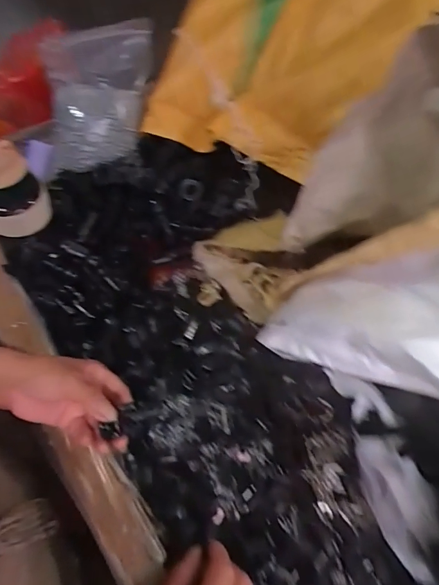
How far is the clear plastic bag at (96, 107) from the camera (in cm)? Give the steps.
Endpoints: (96, 27), (96, 166)
True size ~ 19.0 cm
Size in pixels = 166 - 27 = 139 px
Focal length ~ 380 px
Depth = focal length * true size / size in pixels = 380 * 19.0 / 139 = 51.9 cm
